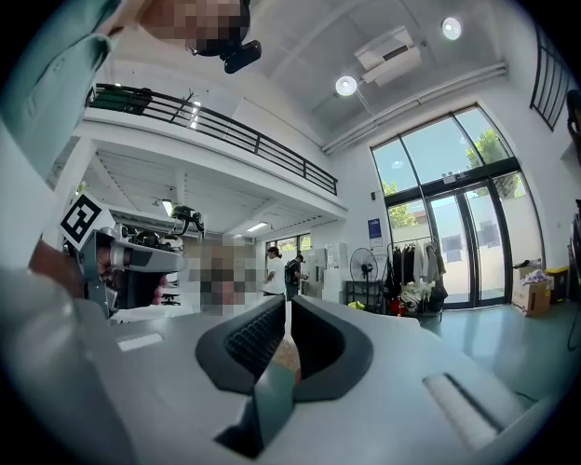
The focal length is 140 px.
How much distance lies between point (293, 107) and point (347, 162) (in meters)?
2.37

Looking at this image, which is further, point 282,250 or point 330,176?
point 282,250

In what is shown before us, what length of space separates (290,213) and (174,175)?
3063 millimetres

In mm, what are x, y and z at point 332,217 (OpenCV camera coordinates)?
(1111, -388, 3540)

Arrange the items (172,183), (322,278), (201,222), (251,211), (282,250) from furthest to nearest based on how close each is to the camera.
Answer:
(282,250) > (251,211) > (322,278) > (172,183) > (201,222)

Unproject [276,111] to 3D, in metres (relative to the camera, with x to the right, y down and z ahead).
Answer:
(-0.377, -3.259, 3.010)

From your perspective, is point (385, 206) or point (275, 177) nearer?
point (275, 177)

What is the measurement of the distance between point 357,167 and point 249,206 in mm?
3278

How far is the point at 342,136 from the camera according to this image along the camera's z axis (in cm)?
347.8

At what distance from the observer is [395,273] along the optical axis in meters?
2.34

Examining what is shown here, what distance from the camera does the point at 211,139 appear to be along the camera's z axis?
162.4 centimetres

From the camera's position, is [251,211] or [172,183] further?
[251,211]

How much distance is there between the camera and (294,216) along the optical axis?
442.1 cm

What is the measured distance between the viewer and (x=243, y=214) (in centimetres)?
420.3

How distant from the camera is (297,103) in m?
3.26

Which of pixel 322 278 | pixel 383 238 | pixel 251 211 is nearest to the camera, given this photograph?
pixel 383 238

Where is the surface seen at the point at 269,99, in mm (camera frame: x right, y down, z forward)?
(-588, -3616, 2864)

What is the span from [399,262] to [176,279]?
369.3cm

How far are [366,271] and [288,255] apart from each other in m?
3.72

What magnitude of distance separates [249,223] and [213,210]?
128.8 cm

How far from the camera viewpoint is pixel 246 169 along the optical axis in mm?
2022

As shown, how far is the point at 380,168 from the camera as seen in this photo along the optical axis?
3.21 m

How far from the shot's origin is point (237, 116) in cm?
241.2
